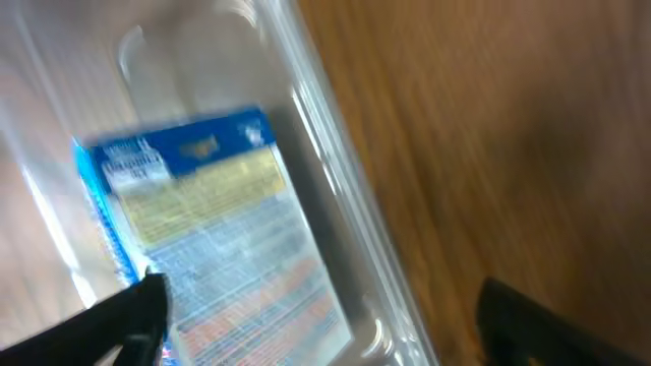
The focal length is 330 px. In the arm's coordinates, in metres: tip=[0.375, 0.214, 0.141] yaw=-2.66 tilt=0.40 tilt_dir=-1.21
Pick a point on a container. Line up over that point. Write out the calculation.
Container: pixel (116, 64)
Where the gripper would land: (313, 221)
Offset right in the picture ~ -0.145 m
Offset up in the picture ~ 0.116 m
Picture right, in the arm's axes = (cos(yaw), sin(yaw)) = (cos(-2.66), sin(-2.66)) = (-0.886, -0.463)
Picture up, in the arm's axes = (-sin(yaw), cos(yaw)) = (0.463, -0.886)
Move = offset right * picture right + offset up * picture up = -0.145 * (-0.886, -0.463) + 0.116 * (0.463, -0.886) = (0.182, -0.036) m
Target = tip + move = (0.375, 0.214) + (0.182, -0.036) = (0.557, 0.178) m
Length of the move = sqrt(0.182**2 + (-0.036)**2) = 0.186 m
Lined up before moving (within 0.02 m)? 0.186 >= 0.02, so no
